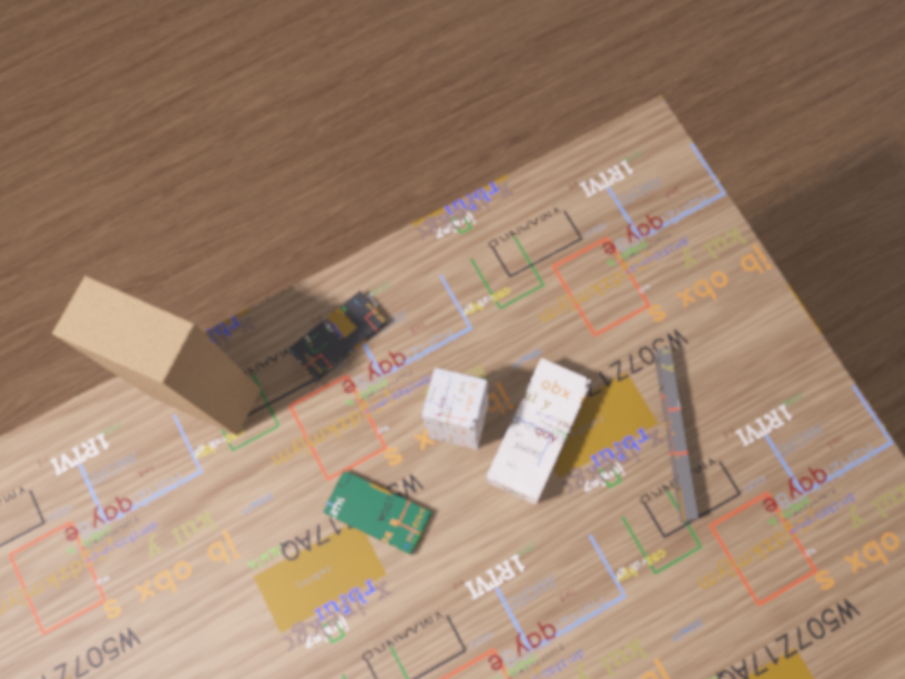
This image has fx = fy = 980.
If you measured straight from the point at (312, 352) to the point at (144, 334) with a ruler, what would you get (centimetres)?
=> approx. 21 centimetres
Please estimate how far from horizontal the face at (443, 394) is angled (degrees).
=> approx. 0 deg
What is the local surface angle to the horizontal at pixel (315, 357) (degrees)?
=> approx. 0 deg
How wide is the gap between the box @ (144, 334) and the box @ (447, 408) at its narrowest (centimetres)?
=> approx. 16 centimetres
